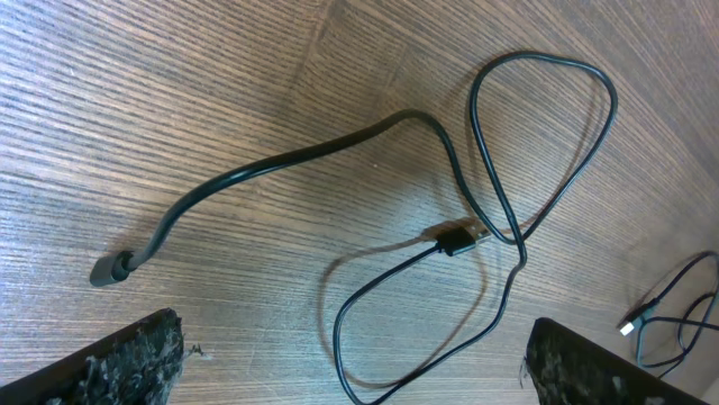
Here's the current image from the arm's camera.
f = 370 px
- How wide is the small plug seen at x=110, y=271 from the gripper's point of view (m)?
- roughly 0.014 m
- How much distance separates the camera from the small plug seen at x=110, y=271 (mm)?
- roughly 137 mm
